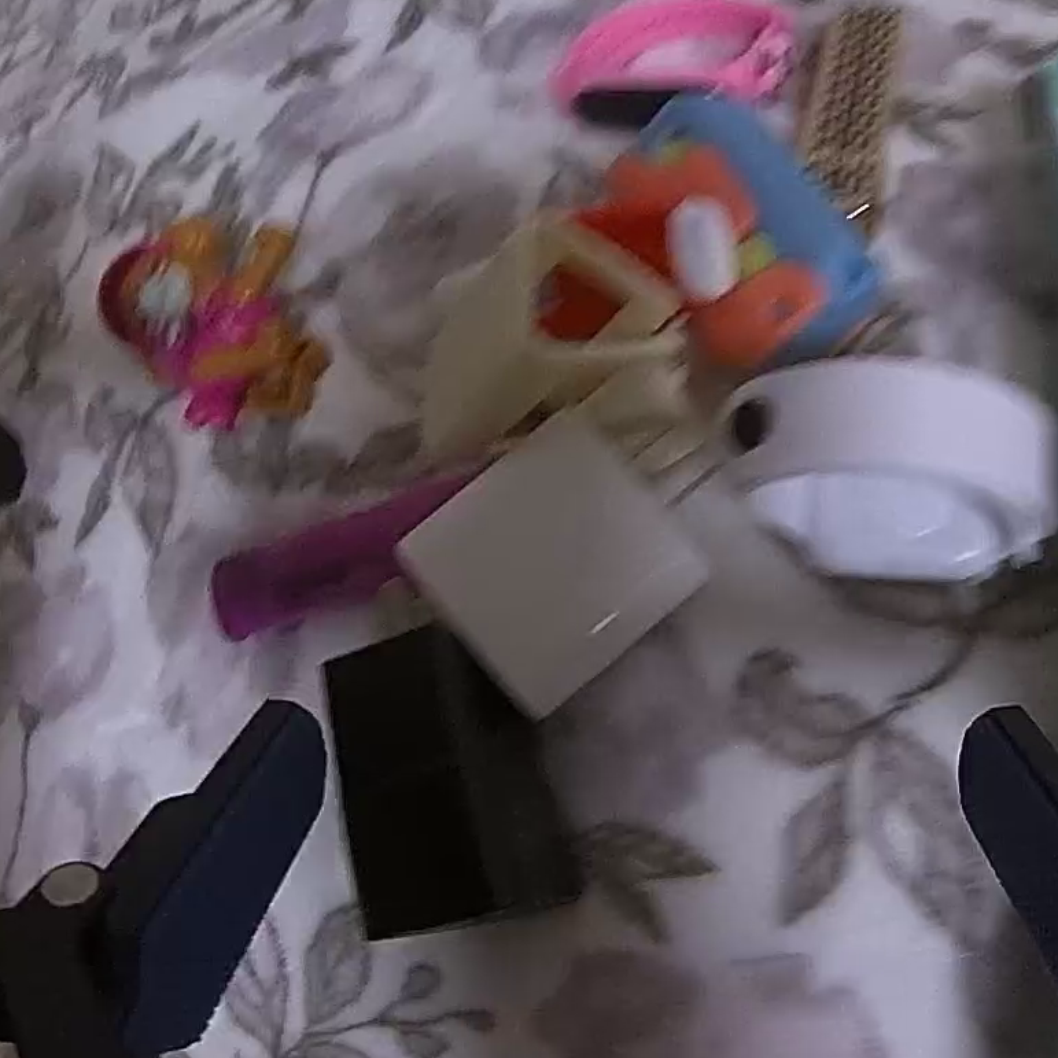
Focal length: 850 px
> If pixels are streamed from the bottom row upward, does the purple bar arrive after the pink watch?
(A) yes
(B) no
B
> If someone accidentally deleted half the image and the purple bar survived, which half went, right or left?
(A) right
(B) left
A
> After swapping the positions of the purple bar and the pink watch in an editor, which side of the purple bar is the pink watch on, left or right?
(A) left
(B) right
A
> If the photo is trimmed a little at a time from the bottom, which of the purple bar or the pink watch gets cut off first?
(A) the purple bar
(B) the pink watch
A
